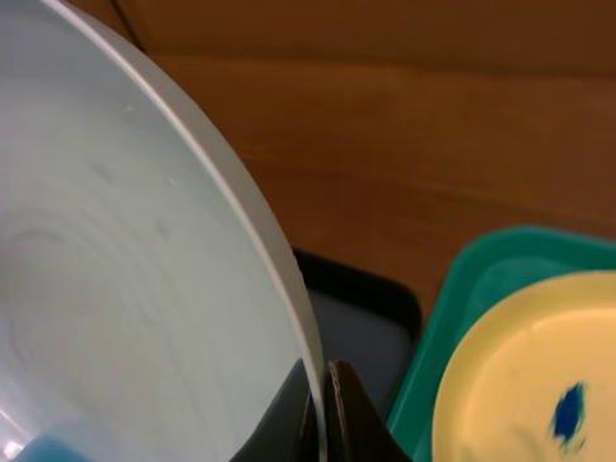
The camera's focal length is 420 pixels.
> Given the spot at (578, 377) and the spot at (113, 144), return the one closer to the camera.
The spot at (113, 144)
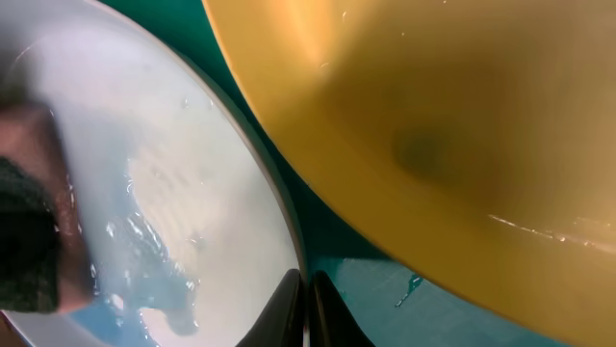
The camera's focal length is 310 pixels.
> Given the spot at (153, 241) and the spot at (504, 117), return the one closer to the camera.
The spot at (504, 117)
